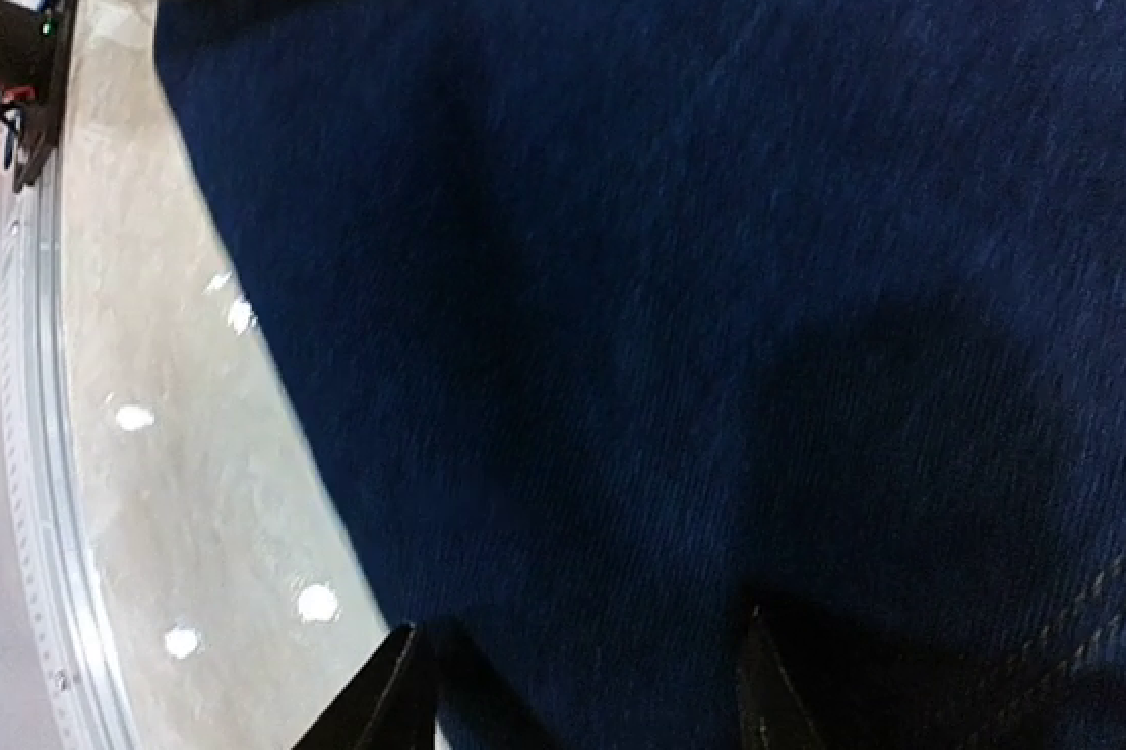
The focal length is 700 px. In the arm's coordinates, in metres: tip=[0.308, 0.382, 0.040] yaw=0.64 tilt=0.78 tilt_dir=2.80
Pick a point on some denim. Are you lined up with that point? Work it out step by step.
Denim: pixel (722, 257)
Going straight down, the gripper lands at: (626, 634)
Error right in the image ≈ 0.021 m
Error up in the image ≈ 0.059 m
Image right, in the arm's axes = (cos(yaw), sin(yaw)) = (cos(0.64), sin(0.64)) = (0.802, 0.597)
Image up, in the arm's axes = (-sin(yaw), cos(yaw)) = (-0.597, 0.802)
Move = error right × image right + error up × image up = 0.021 × (0.802, 0.597) + 0.059 × (-0.597, 0.802) = (-0.018, 0.060) m
New position = tip + move = (0.308, 0.382) + (-0.018, 0.060) = (0.290, 0.442) m
Distance to move = √((-0.018)² + 0.060²) = 0.063 m
Lined up (within 0.02 m)? 0.063 ≥ 0.02, so no
